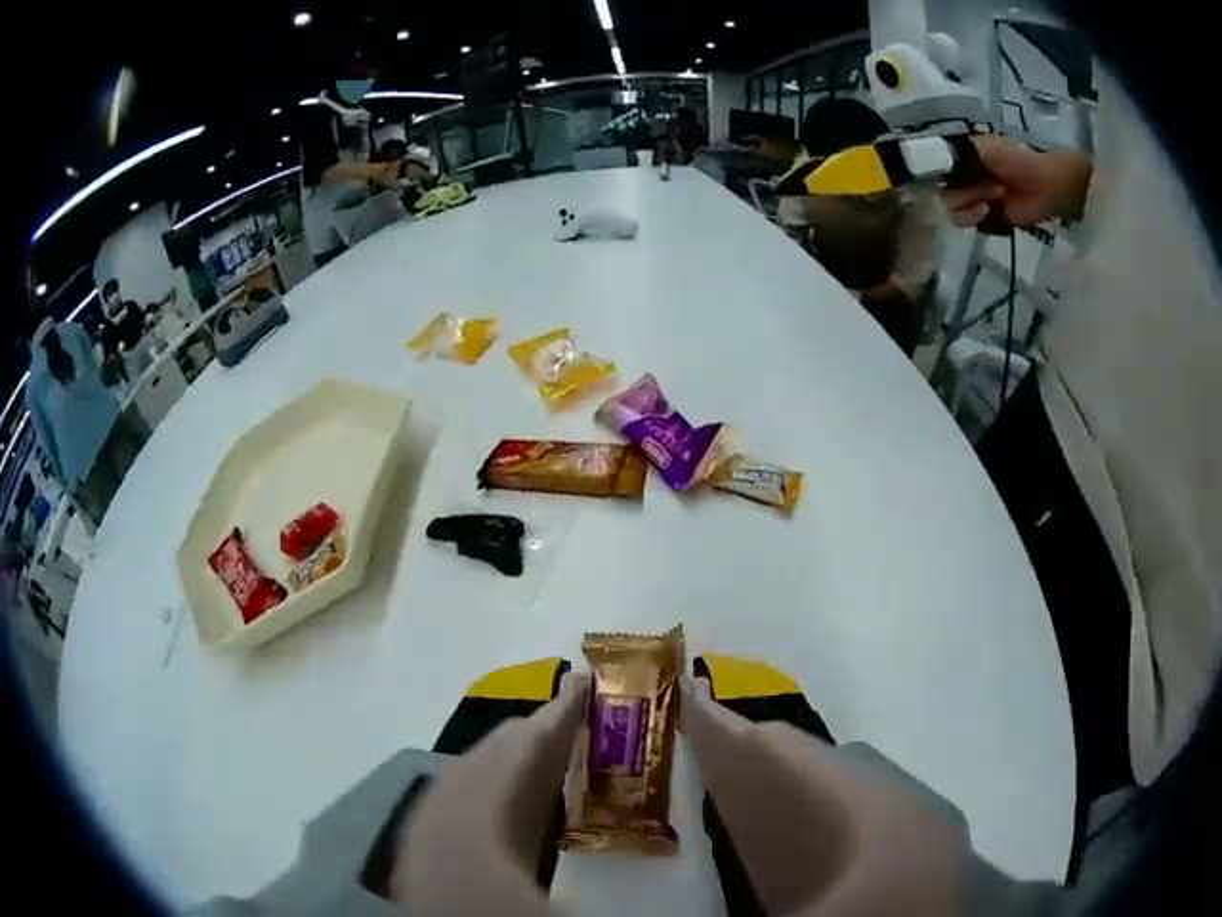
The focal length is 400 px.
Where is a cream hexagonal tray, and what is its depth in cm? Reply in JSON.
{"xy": [335, 449], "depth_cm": 23.6}
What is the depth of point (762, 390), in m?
0.25
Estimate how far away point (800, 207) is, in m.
0.87
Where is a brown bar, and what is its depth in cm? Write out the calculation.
Location: (564, 467)
Endpoints: (484, 463), (648, 473)
Size in the image = √((648 - 484)² + (473 - 463)²) = 164 px
True size ≈ 8.5 cm
Distance = focal length × true size / size in the image = 400 × 8.5 / 164 = 20.7 cm
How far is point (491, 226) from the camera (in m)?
0.67
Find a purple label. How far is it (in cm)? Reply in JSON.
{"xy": [621, 755], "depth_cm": 10.1}
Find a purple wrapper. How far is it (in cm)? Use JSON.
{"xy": [659, 430], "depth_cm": 20.2}
